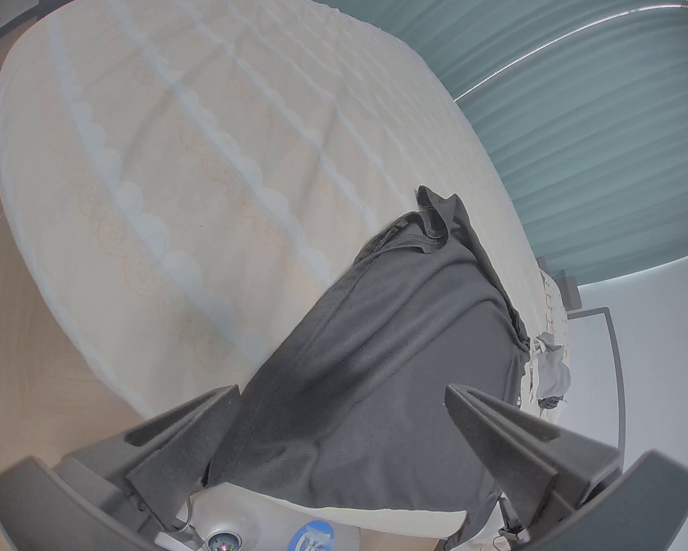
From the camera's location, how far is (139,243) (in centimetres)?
9.4

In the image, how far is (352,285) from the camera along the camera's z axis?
0.18 meters

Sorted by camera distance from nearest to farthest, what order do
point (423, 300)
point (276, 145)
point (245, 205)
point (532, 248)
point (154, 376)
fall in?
point (154, 376)
point (245, 205)
point (276, 145)
point (423, 300)
point (532, 248)

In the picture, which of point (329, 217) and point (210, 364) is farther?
point (329, 217)

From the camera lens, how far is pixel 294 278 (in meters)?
0.15

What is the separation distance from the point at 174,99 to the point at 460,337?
1.229 feet

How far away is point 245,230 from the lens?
0.14 metres

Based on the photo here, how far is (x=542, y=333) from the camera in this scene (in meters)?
0.71

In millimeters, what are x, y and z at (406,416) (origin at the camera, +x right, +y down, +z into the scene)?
(56, 125, 175)

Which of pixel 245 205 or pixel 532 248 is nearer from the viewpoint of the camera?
pixel 245 205

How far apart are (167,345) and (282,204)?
0.12 m

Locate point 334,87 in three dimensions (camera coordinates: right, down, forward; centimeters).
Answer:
(-1.1, -24.1, 23.7)

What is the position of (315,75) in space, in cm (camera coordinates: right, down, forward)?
(-3.5, -25.0, 22.2)

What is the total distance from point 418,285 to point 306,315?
4.93 inches

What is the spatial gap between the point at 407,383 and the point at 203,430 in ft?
0.55

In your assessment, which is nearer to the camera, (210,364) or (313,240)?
(210,364)

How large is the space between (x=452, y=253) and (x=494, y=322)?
186mm

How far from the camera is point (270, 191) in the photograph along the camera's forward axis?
0.15 metres

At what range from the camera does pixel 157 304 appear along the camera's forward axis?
9.7 centimetres

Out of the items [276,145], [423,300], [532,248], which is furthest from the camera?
[532,248]

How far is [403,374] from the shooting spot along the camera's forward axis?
18.4 centimetres

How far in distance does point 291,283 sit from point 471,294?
10.70 inches

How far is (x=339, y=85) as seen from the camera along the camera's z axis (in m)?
0.25
